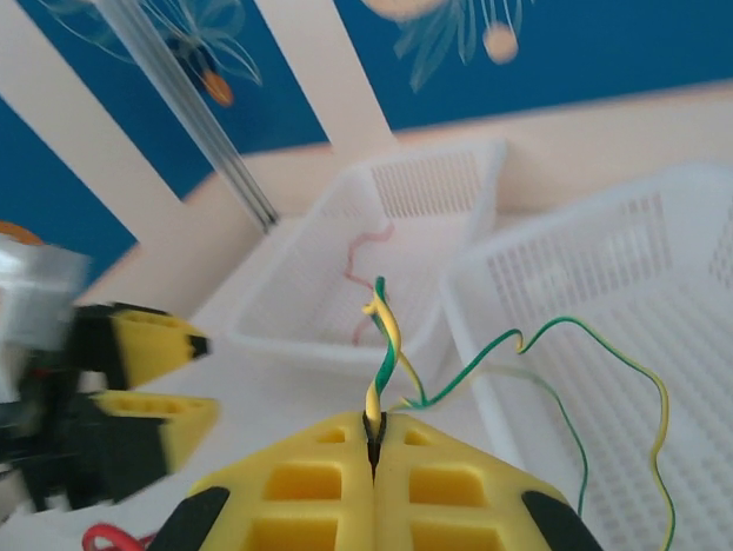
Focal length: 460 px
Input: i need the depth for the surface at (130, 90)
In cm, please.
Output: 77.2 centimetres
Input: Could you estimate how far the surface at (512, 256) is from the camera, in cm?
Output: 43.8 centimetres
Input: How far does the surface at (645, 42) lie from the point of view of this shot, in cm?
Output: 42.8 centimetres
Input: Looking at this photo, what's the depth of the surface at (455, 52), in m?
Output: 0.530 metres
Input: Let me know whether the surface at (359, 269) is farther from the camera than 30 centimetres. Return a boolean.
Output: True
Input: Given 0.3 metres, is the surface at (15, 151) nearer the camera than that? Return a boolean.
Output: False
